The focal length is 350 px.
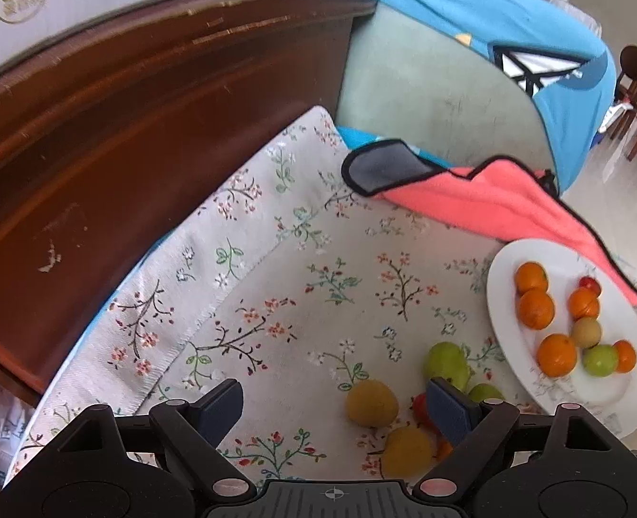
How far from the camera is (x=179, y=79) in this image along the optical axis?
0.594 ft

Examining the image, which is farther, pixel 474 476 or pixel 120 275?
pixel 120 275

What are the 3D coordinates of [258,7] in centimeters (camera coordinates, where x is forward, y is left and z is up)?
(18.4, 4.0, 16.2)

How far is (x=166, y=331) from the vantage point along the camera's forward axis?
0.697ft

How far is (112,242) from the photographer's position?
0.633ft

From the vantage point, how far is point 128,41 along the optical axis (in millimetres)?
122

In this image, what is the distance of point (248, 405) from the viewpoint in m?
0.192

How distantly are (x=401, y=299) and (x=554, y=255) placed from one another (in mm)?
188

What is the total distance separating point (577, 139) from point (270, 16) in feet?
1.150

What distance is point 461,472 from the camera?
5.8 cm

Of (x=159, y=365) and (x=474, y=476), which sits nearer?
(x=474, y=476)

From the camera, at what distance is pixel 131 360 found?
18.8 cm

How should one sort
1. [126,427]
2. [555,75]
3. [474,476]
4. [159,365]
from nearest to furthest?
[474,476], [126,427], [159,365], [555,75]

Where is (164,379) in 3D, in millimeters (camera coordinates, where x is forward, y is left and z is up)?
(197, 97, -73)

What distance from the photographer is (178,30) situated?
144mm

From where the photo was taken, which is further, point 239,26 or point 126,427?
point 239,26

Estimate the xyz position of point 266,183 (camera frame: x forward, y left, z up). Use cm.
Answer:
(28.0, 4.2, 6.1)

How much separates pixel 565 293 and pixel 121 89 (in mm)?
375

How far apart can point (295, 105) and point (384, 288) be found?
20.5cm

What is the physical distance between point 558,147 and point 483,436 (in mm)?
394

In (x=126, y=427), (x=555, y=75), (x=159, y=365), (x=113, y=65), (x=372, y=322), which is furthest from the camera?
(x=555, y=75)

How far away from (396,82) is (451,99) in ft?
0.229

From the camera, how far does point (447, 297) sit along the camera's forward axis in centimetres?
26.2
